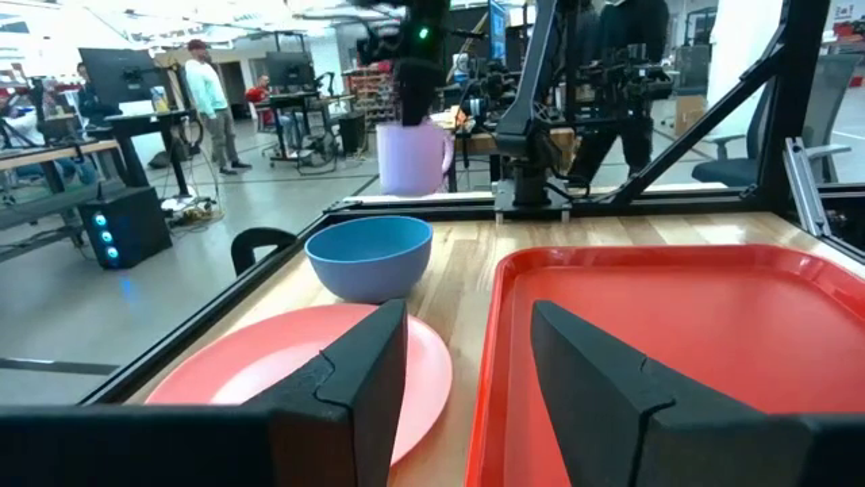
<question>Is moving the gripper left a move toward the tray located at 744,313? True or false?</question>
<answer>false</answer>
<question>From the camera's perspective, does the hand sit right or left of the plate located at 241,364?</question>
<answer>right</answer>
